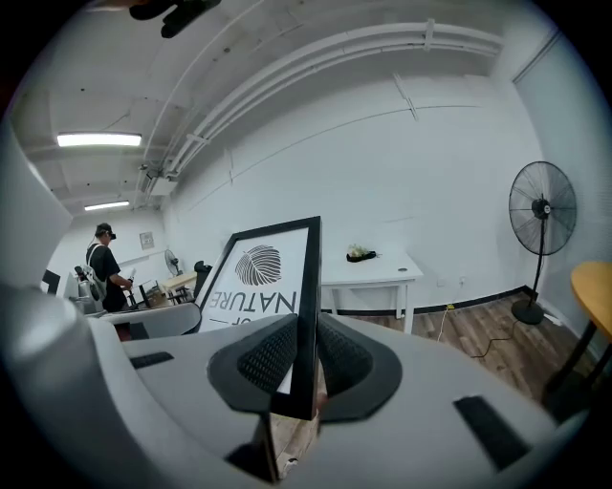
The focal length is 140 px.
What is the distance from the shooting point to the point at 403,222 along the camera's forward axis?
1.258 metres

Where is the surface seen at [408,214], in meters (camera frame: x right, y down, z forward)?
(0.980, -0.278, 1.221)

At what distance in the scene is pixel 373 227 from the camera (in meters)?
1.389

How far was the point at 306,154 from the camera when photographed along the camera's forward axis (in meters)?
1.507

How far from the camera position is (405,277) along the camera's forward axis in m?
0.818

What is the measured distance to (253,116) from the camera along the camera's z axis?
1.681 m

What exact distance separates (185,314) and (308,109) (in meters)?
2.109

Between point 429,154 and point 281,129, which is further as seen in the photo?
point 281,129

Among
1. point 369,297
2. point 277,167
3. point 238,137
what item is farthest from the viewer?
point 238,137

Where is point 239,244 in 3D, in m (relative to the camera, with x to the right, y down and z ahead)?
(-0.094, 0.003, 0.190)

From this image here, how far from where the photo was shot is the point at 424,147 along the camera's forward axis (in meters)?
1.013

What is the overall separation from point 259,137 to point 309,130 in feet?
2.528

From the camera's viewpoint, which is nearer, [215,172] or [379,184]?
[379,184]

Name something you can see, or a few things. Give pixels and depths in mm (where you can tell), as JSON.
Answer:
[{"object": "white table", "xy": [372, 275], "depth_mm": 976}, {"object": "person", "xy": [103, 263]}, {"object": "standing fan", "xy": [542, 220]}]

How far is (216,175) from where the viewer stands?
2.206 metres

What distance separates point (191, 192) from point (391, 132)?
3796 millimetres

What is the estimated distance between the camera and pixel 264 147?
1.709 metres

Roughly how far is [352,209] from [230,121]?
194.3cm
